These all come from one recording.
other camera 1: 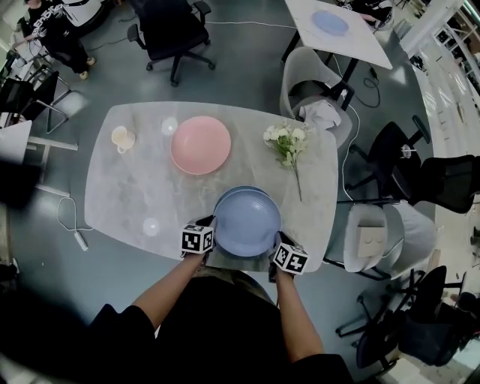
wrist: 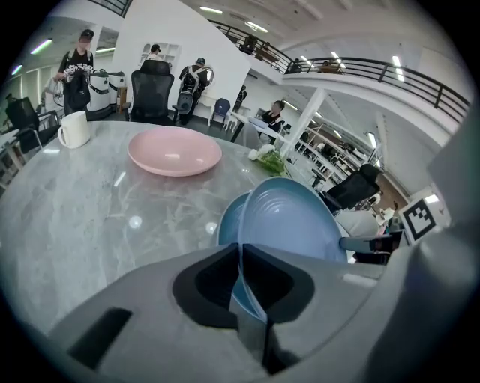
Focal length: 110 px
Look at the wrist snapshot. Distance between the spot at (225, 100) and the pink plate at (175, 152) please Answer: The spot at (225, 100) and the pink plate at (175, 152) are 132in apart.
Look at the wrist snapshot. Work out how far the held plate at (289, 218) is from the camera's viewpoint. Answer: The depth at the held plate at (289, 218) is 6in.
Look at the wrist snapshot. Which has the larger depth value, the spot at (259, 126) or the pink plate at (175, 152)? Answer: Measured from the camera, the farther of the spot at (259, 126) and the pink plate at (175, 152) is the spot at (259, 126).
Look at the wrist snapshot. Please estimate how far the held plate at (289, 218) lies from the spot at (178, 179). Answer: Going straight from the held plate at (289, 218) to the spot at (178, 179) covers 9in.
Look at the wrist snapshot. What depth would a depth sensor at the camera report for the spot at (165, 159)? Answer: Measured from the camera, the spot at (165, 159) is 10in away.
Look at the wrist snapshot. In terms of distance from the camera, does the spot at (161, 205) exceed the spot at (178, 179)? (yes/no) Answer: no
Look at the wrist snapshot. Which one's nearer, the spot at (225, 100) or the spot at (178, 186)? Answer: Between the spot at (225, 100) and the spot at (178, 186), the one that comes first in depth is the spot at (178, 186).
